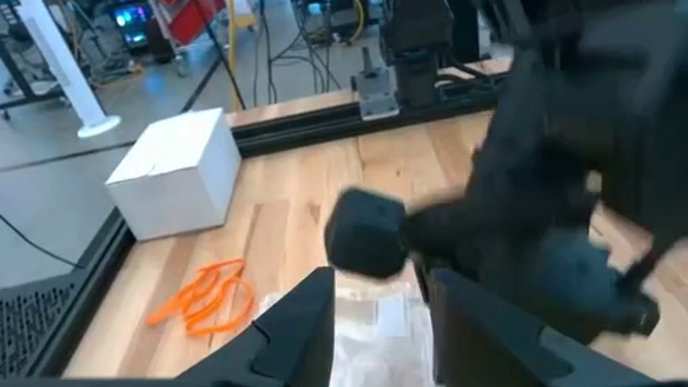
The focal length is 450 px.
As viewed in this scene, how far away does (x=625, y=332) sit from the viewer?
7.13 inches

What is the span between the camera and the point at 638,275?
0.644 feet

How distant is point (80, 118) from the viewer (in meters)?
3.044

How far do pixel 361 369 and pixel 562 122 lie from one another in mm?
217

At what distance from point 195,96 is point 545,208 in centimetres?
336.2

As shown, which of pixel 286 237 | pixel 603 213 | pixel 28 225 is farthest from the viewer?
pixel 28 225

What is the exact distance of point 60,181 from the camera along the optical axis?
249.6 centimetres

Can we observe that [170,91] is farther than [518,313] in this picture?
Yes

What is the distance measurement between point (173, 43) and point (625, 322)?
12.619ft

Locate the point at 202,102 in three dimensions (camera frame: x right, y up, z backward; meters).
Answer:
(-0.969, 0.616, -3.086)

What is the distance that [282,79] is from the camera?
305.5 cm

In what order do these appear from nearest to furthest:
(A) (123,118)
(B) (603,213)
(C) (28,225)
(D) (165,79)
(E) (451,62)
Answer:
(B) (603,213) < (E) (451,62) < (C) (28,225) < (A) (123,118) < (D) (165,79)

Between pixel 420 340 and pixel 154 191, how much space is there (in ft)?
1.030

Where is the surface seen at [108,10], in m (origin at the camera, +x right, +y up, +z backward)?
(-2.169, 1.682, -4.167)

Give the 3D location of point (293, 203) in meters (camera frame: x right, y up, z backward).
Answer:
(-0.057, -0.012, -0.508)

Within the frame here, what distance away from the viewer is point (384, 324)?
341 millimetres

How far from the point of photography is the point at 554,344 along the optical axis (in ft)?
0.219

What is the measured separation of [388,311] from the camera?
351 mm

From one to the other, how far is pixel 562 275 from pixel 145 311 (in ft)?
1.193

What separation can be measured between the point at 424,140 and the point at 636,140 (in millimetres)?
431

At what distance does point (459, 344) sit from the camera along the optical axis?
0.085 metres

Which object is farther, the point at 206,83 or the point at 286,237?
the point at 206,83

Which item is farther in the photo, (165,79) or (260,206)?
(165,79)
